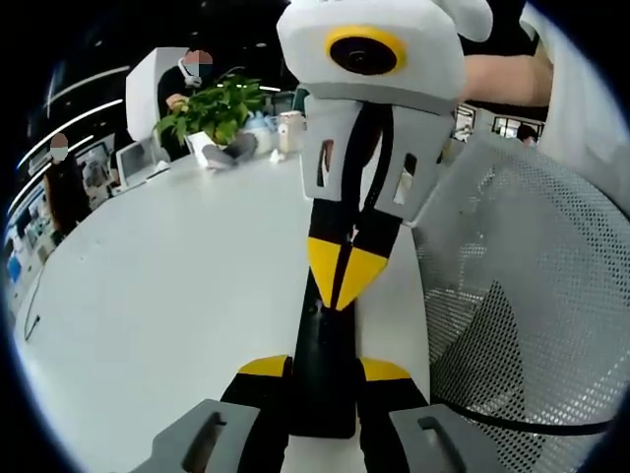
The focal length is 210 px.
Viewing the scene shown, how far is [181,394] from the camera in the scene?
9.0cm

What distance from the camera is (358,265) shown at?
110mm

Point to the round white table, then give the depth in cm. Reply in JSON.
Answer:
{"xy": [167, 297], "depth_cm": 15.5}

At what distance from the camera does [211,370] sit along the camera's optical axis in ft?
0.359

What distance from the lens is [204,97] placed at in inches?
15.96

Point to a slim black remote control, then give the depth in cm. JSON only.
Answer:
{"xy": [323, 340], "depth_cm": 11.8}

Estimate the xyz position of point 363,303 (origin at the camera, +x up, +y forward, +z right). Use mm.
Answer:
(-38, 159, 29)

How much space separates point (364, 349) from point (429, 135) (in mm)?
131

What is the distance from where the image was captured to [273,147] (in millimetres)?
629

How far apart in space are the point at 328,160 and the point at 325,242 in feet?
0.146

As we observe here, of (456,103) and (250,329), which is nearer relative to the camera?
(456,103)

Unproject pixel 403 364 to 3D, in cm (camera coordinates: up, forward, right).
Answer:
(-7.1, 11.6, 5.0)

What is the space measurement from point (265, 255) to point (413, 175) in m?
0.162

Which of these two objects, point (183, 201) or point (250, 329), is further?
point (183, 201)

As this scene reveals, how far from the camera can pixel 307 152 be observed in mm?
100

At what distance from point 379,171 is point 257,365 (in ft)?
0.366

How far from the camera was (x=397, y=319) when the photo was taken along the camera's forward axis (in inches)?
5.70

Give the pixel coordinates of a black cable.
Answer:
(512, 425)

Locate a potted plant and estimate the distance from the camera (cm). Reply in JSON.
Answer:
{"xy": [212, 112], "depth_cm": 43.0}

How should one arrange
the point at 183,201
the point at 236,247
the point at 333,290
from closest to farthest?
the point at 333,290 → the point at 236,247 → the point at 183,201

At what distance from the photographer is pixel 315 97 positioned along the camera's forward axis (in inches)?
3.31
